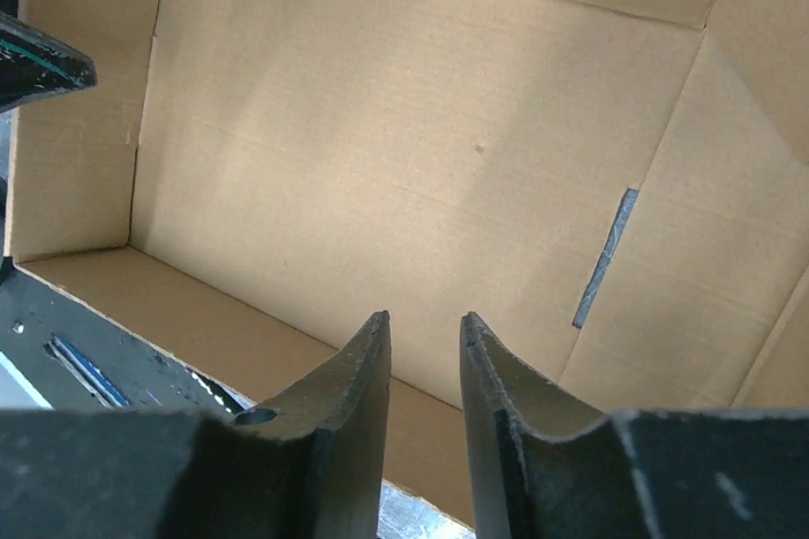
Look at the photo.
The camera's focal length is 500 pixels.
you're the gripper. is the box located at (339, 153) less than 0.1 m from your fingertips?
no
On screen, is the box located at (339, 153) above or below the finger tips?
above
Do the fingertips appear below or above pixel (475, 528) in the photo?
above
